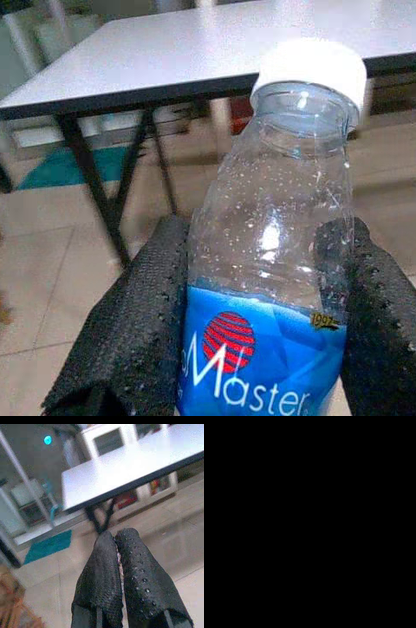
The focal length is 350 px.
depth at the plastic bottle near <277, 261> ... 2.7 inches.
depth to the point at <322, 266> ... 2.7 inches.
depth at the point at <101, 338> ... 2.3 inches.
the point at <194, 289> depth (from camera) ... 2.8 inches.
